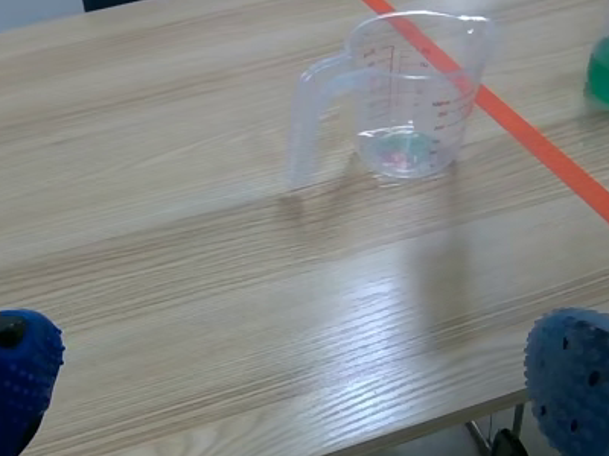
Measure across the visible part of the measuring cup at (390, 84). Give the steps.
Real size ≈ 11.0 cm
Edge pixels: (384, 16), (398, 176)
Size in the image = sqrt((398 - 384)^2 + (176 - 16)^2) = 161 px
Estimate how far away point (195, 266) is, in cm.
38.5
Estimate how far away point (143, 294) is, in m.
0.374
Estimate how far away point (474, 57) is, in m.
0.383
